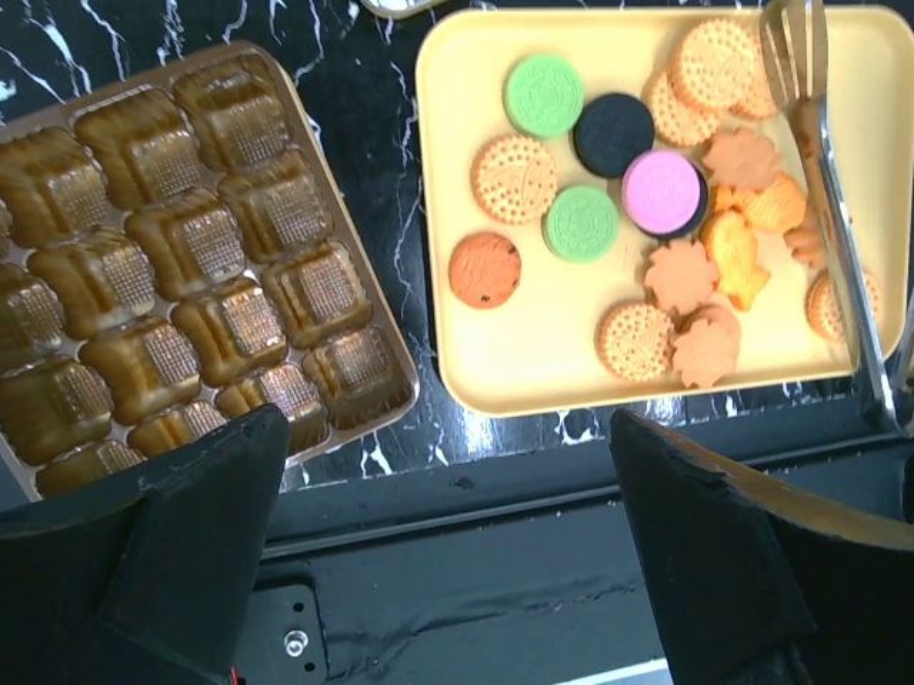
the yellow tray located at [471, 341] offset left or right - 0.8 cm right
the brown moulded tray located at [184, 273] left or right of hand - left
